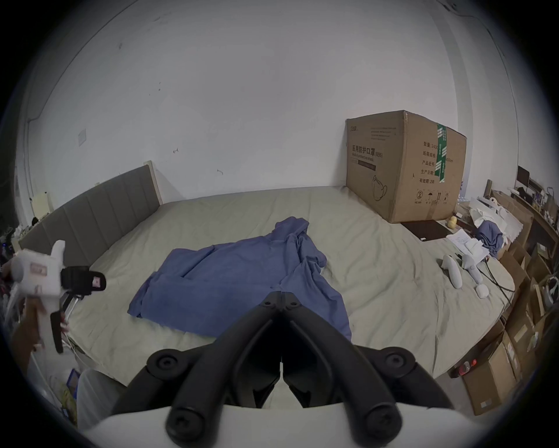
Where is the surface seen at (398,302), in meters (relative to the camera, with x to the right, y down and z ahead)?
(0.295, 0.193, 0.310)

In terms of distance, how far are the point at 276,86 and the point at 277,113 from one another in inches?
7.70

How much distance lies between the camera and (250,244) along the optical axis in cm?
57.2

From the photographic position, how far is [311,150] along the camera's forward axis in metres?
1.069

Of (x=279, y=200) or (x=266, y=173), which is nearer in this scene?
(x=279, y=200)

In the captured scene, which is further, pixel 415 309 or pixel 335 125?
pixel 335 125

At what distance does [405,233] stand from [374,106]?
3.154 feet

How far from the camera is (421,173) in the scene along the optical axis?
0.528 meters

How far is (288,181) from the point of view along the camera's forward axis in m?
1.172

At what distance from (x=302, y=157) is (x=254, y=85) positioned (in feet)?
1.995

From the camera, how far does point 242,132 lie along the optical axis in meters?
0.996

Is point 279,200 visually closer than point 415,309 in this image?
No

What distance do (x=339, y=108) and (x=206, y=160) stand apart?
1.007 metres

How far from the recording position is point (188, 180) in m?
1.129

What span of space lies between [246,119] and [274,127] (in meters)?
0.201

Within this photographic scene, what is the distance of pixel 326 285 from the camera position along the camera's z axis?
0.343 m

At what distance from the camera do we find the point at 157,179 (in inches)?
43.60

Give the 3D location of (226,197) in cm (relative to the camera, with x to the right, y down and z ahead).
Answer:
(-36.3, -18.7, 109.3)

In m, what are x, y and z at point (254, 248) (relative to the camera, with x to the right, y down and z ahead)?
(-0.084, 0.080, 0.553)

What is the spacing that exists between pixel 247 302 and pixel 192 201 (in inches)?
39.48

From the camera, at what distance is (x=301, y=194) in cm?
101.1
